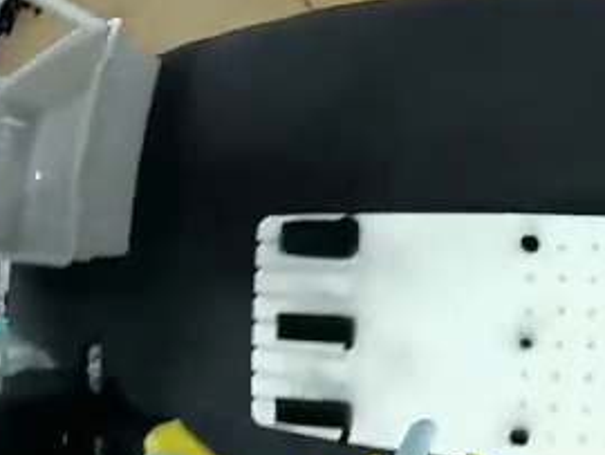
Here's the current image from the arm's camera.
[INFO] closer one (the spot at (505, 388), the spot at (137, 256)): the spot at (505, 388)
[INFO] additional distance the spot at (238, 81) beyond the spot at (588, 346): 19 centimeters
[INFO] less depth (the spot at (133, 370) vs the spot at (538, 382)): the spot at (538, 382)
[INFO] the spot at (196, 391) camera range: 39 centimeters
